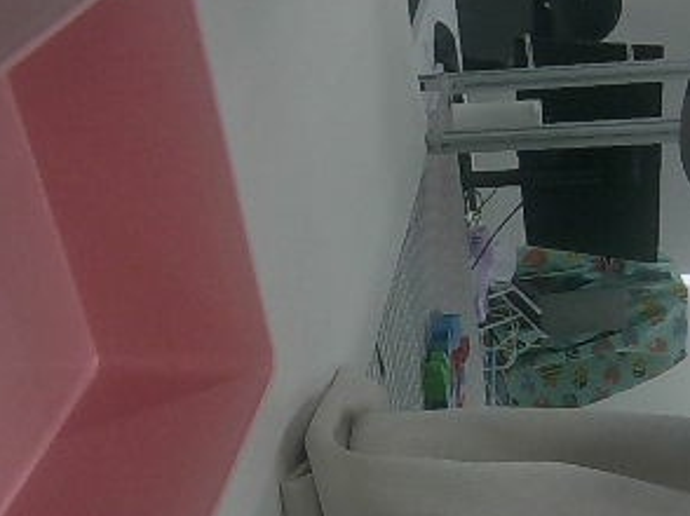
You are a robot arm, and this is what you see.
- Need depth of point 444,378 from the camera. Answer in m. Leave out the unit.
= 1.641
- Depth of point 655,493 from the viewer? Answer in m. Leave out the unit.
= 0.902
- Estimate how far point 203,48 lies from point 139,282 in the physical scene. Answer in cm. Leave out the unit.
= 14.0
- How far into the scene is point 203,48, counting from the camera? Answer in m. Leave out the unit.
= 0.504
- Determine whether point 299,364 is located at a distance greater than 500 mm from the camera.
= yes
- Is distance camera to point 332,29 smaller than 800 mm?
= no
